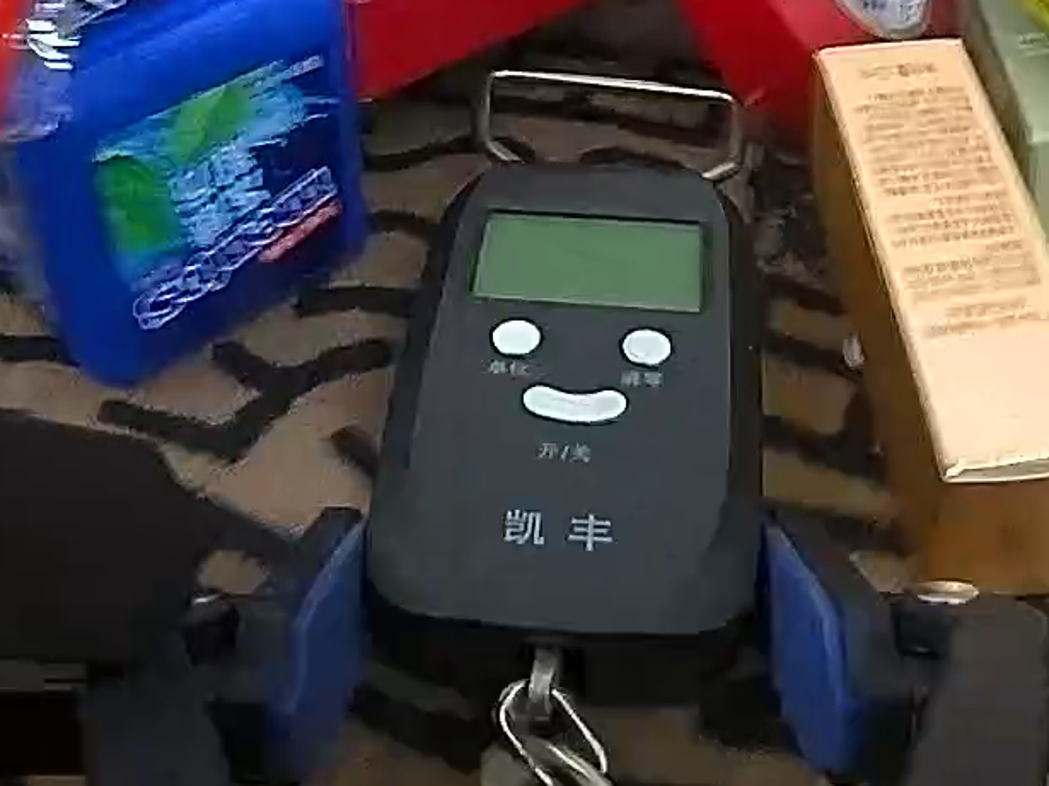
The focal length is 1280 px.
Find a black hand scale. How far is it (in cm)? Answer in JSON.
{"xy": [563, 404], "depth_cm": 14.1}
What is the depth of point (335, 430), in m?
0.184
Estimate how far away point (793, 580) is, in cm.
11.4
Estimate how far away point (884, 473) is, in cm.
17.9
